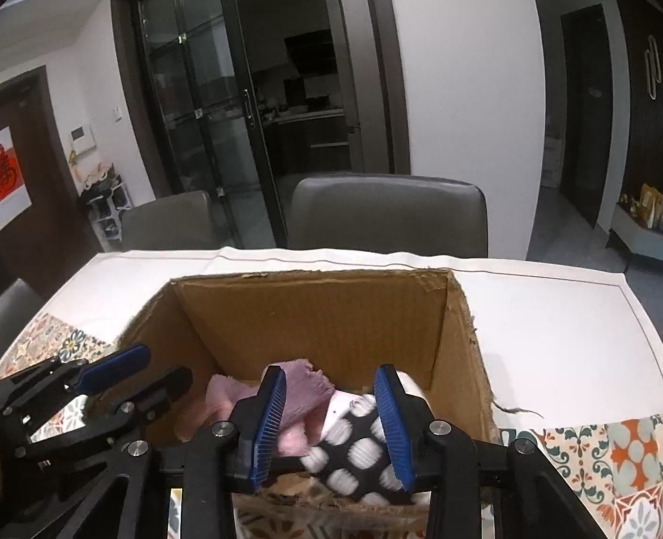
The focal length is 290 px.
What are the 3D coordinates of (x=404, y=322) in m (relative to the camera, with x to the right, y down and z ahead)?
(0.054, 0.038, 0.209)

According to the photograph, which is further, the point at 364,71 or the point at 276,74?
the point at 276,74

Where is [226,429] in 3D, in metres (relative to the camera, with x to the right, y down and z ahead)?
(-0.031, 0.046, 0.073)

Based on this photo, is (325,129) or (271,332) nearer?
(271,332)

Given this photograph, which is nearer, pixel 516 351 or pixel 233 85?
pixel 516 351

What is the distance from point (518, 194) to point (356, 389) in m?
1.186

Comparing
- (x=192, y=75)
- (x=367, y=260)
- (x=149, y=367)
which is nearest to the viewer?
(x=149, y=367)

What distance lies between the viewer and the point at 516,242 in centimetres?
116.9

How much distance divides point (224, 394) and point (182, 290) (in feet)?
0.346

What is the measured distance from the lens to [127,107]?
4.141 feet

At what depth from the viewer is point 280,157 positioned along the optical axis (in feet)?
10.627

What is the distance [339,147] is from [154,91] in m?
2.083

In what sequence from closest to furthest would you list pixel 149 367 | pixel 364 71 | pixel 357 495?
pixel 357 495
pixel 149 367
pixel 364 71

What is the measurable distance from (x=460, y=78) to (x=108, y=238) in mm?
2265

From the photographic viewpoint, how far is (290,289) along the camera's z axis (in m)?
0.208

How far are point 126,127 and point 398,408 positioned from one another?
2061 millimetres

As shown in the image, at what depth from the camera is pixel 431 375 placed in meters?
0.239

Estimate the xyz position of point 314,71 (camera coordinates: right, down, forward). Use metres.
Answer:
(-0.185, -2.309, 2.834)

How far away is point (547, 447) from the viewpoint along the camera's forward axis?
180mm

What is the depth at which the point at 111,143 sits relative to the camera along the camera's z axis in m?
1.445

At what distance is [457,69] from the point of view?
0.841 meters

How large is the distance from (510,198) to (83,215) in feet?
8.378

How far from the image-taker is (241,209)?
1686 millimetres
